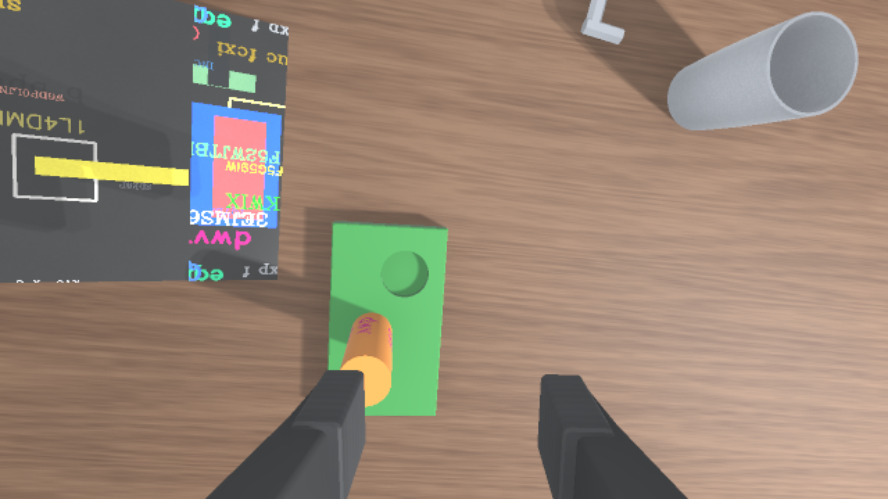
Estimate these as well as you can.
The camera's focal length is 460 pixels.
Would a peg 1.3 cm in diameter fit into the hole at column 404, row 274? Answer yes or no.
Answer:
Yes.
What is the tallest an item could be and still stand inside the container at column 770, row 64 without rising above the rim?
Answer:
5.4 cm.
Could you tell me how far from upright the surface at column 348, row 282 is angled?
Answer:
90 deg.
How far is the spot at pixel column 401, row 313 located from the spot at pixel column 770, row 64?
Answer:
17.8 cm.
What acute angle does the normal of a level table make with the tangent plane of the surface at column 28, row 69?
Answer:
68 deg.
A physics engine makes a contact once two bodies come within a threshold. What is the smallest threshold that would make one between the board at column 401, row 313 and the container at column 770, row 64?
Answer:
11.2 cm.
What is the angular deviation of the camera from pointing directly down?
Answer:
10 deg.
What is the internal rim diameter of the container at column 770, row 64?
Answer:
3.0 cm.
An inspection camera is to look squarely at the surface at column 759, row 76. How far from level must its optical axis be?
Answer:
1 deg.
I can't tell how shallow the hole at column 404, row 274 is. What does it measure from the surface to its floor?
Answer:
0.4 cm.
